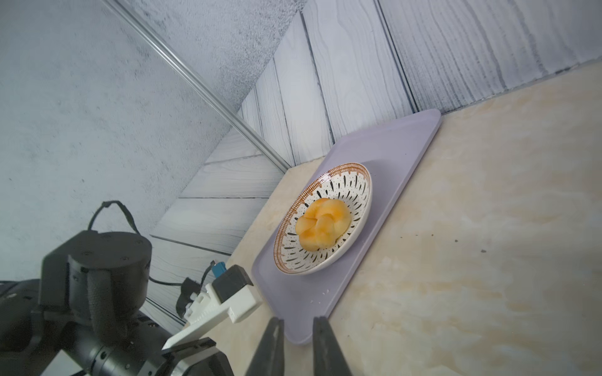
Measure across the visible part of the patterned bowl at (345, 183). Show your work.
True span ~ 18.3 cm
Edge pixels: (285, 273), (365, 167)
Span in the image = sqrt((365 - 285)**2 + (273 - 167)**2) = 133 px
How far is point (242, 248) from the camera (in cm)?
59.8
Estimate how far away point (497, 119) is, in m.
0.242
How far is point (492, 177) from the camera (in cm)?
20.7
